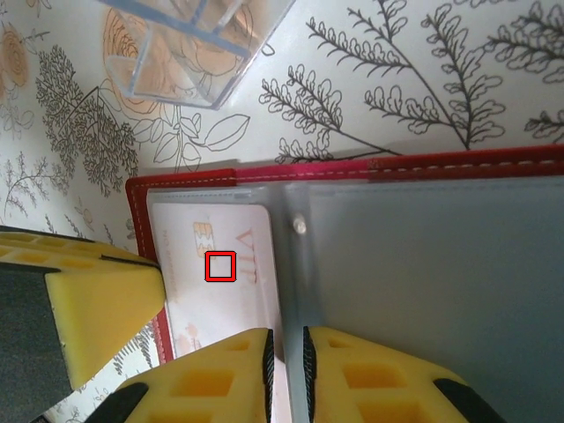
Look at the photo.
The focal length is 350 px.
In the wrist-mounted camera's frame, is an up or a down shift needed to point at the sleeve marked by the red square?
Up.
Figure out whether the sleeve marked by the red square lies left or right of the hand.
Left.
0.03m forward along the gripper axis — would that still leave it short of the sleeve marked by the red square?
Nope.
